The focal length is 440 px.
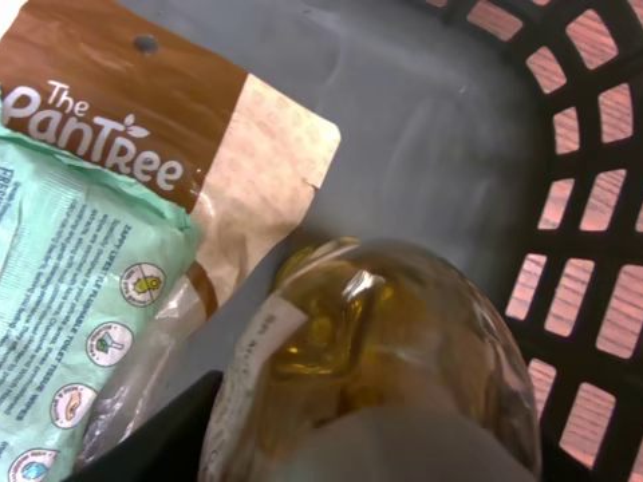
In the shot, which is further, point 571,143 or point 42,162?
point 571,143

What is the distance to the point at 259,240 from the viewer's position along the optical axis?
16.9 cm

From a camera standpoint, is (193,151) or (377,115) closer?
(193,151)

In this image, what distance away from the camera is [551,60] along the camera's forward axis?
0.515ft

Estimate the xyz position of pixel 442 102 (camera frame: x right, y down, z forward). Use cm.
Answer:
(5.2, -6.0, 18.5)

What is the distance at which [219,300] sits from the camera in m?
0.161

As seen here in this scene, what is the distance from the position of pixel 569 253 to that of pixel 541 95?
0.217 feet

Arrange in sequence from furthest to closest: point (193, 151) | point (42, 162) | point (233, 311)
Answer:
point (233, 311), point (193, 151), point (42, 162)

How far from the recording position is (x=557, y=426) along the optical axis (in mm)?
125

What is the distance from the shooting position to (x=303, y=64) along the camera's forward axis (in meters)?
0.180

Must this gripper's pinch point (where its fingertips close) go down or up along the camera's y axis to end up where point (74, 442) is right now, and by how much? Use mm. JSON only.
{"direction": "down", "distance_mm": 23}

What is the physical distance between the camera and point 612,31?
0.131 m

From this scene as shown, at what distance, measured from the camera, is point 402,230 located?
185mm

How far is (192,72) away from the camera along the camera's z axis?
0.505ft

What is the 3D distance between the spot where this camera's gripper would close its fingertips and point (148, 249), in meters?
0.070

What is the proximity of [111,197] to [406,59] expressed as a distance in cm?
12.8

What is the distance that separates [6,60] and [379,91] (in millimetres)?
129

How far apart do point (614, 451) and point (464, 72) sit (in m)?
0.146

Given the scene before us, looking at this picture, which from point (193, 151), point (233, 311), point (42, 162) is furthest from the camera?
point (233, 311)

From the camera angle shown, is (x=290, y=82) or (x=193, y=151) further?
(x=290, y=82)

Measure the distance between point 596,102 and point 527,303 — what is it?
0.075 metres

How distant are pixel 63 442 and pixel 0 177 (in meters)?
0.075

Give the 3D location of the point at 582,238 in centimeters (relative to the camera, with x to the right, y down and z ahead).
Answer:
(8.9, -0.1, 14.3)

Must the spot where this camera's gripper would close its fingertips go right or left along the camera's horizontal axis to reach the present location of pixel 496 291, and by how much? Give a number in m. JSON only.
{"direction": "right", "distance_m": 0.069}

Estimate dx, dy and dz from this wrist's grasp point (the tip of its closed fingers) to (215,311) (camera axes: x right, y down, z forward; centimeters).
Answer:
(-4.2, -0.8, 6.5)

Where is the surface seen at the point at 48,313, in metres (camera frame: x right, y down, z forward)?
(-0.077, 0.021, 0.125)

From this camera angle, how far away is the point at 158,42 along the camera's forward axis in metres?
0.152
